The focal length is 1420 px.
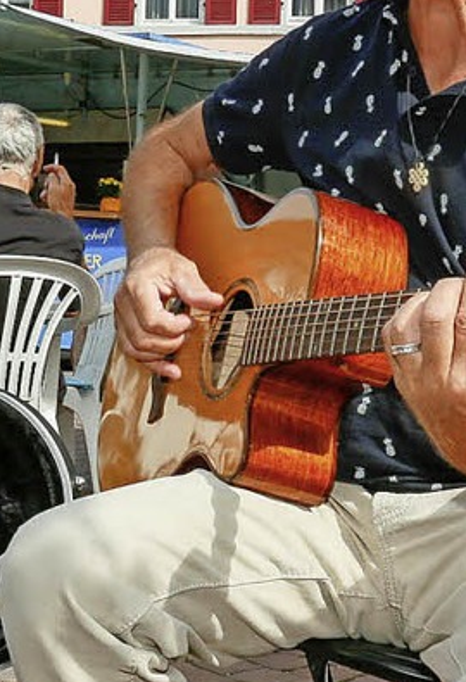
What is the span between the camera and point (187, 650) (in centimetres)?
215

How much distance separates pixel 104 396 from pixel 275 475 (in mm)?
819

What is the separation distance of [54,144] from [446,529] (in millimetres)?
18195

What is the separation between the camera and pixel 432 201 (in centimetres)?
227

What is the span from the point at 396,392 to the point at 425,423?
38 cm

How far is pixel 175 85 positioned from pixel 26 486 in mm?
14373

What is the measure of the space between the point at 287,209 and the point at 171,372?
36 centimetres

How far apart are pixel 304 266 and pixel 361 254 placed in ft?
0.30

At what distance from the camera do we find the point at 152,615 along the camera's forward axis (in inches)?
80.7

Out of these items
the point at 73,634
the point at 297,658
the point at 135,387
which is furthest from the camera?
the point at 297,658

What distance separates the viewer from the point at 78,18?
23.9 meters

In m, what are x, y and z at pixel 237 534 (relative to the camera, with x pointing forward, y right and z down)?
(2.12, 0.01, 0.29)

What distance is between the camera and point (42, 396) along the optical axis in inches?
202

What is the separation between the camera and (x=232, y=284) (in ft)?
8.23

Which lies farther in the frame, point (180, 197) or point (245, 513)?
point (180, 197)

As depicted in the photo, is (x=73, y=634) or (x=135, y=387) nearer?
(x=73, y=634)

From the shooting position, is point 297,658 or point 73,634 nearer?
point 73,634

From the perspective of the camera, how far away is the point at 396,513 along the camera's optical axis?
215 cm

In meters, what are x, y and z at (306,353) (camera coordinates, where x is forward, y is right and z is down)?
(2.16, 0.11, 0.02)

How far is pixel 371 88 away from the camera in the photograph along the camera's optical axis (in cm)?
244

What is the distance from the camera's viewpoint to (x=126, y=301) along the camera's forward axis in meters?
2.52

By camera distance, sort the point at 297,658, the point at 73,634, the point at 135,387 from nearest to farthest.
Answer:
the point at 73,634 → the point at 135,387 → the point at 297,658

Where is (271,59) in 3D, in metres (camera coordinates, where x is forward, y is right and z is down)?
(2.68, 0.07, -0.54)
